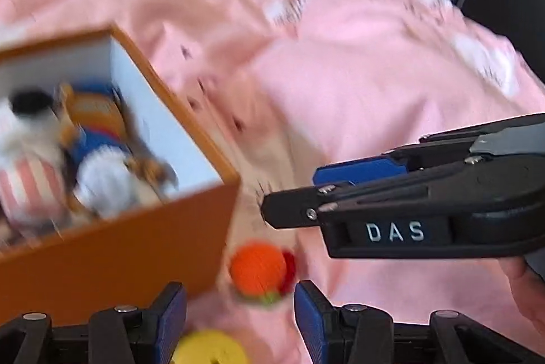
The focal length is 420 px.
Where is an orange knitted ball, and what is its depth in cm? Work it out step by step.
Pixel: (262, 268)
Edge pixels: (256, 302), (267, 241)
Apparent span = √((267 − 256)² + (302 − 241)²) = 62 px
Physical span ≈ 4.6 cm
Distance from the camera = focal length × physical span / apparent span = 420 × 4.6 / 62 = 31.2 cm
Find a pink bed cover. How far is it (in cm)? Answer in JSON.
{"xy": [354, 68], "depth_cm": 35.6}
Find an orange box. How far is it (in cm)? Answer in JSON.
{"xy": [57, 264], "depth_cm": 18.6}
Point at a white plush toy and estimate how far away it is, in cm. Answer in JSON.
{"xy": [23, 136], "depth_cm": 28.4}
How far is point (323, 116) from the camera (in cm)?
35.1
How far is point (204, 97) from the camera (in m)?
0.420
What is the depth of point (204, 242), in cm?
24.8
